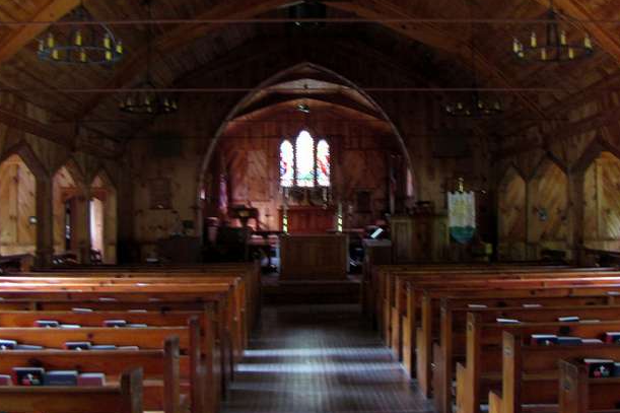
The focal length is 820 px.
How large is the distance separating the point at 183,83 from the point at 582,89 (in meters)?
10.2

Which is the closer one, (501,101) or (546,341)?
(546,341)

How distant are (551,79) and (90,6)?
27.3ft

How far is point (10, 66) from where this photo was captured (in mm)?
13108

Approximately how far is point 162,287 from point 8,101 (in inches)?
242

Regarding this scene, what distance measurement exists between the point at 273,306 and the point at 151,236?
584 centimetres

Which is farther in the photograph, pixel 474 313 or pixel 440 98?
pixel 440 98

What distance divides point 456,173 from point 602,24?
31.6 ft

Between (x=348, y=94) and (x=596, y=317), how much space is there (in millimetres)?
21317

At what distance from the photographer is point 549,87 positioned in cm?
1584

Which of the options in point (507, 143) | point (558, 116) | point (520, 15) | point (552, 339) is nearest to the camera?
point (552, 339)

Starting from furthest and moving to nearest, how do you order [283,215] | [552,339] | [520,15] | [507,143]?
[283,215] > [507,143] > [520,15] > [552,339]

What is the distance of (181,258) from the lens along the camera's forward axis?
18.8 m

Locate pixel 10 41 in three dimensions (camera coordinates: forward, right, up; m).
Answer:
(11.56, -4.15, 2.29)

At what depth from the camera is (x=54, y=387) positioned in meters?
3.41

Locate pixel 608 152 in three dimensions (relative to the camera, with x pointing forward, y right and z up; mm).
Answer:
(14953, 5472, 985)

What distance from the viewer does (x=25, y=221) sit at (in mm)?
21101

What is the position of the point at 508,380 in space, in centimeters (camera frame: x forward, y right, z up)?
(452, 111, -97)

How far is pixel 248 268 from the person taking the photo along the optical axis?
13458mm

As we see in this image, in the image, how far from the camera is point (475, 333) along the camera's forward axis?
5.35 meters

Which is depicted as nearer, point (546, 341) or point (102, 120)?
point (546, 341)

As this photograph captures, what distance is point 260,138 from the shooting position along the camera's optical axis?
29.0m

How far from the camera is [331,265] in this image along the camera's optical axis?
17746 millimetres
